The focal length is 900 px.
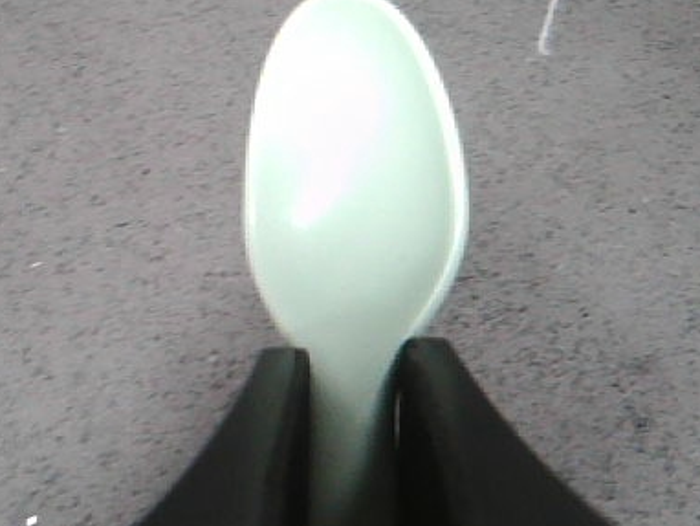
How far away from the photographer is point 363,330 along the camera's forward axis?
121 mm

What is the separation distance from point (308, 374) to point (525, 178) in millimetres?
299

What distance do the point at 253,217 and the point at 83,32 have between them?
1.096ft

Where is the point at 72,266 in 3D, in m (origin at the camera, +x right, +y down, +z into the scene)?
(-0.113, 0.001, 0.369)

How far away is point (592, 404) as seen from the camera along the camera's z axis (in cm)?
35.1

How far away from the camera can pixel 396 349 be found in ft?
0.392

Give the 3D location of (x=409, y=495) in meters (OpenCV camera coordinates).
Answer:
(0.007, 0.027, 0.110)

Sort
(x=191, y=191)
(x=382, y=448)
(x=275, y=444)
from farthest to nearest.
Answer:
(x=191, y=191), (x=382, y=448), (x=275, y=444)

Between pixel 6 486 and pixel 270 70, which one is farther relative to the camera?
pixel 6 486

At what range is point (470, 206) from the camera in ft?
1.271

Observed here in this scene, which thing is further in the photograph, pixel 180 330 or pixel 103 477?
pixel 180 330

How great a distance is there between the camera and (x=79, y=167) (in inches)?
15.37

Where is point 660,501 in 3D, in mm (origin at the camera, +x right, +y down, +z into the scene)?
(111, 84, 335)

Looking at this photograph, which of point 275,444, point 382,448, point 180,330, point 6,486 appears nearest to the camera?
point 275,444

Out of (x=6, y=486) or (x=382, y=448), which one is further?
(x=6, y=486)

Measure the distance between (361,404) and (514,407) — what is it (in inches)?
9.46

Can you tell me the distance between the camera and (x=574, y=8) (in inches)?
17.45

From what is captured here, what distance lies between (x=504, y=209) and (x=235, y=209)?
11.5cm

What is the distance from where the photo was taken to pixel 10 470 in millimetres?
332

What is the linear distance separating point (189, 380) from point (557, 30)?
0.244 meters

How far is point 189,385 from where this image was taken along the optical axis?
34.8 cm

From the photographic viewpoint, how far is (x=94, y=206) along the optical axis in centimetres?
38.2

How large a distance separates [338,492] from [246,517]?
0.133 feet
